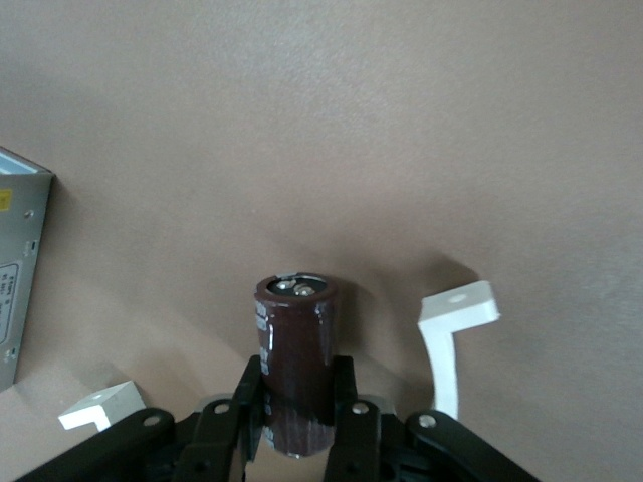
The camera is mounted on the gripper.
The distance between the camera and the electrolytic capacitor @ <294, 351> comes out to 13.0cm.
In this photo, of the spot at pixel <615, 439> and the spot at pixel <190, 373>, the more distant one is the spot at pixel <190, 373>.
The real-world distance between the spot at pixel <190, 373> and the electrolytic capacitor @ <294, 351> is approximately 8.4cm.
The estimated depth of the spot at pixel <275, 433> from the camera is 14.0cm.
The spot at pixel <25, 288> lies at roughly 19.6cm from the camera.
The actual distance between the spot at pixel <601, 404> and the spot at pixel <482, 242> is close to 7.7cm.
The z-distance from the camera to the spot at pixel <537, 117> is 13.2cm.
